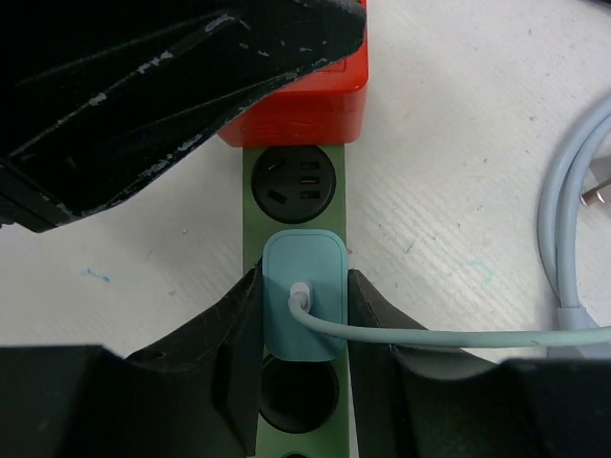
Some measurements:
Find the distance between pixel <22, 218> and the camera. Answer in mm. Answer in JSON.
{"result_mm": 83}
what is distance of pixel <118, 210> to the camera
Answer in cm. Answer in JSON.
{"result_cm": 21.5}
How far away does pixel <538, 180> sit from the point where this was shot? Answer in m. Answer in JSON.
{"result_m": 0.196}
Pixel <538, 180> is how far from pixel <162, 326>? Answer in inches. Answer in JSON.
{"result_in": 7.9}
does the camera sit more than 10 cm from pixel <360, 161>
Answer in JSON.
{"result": true}
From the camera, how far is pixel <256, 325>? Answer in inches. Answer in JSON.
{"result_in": 3.7}
